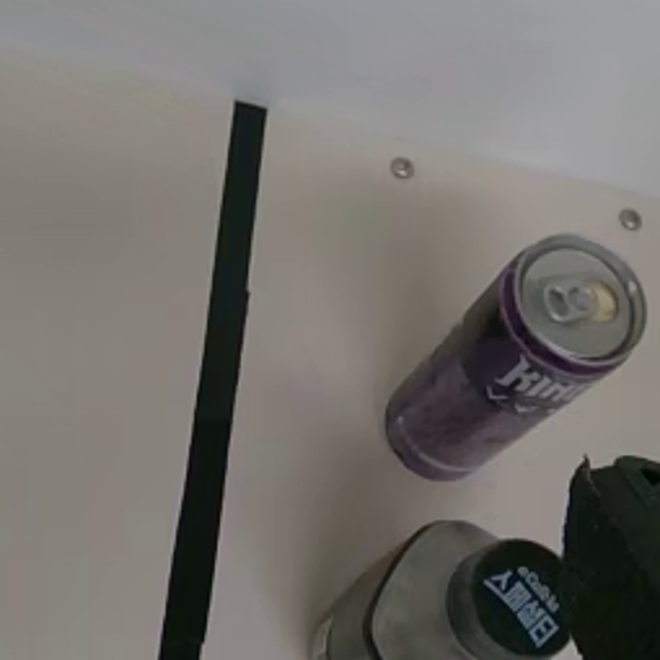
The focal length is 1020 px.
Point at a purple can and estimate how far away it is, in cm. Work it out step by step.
Location: (498, 363)
Edge pixels: (465, 313), (560, 408)
Span in the image = √((560 − 465)² + (408 − 313)²) = 134 px
True span ≈ 5.3 cm
Depth = focal length × true span / span in the image = 1020 × 5.3 / 134 = 40.3 cm
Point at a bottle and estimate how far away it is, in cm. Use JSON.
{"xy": [436, 635], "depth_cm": 34.0}
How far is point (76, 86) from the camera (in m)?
0.538
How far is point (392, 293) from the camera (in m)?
0.539
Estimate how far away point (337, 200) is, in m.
0.551
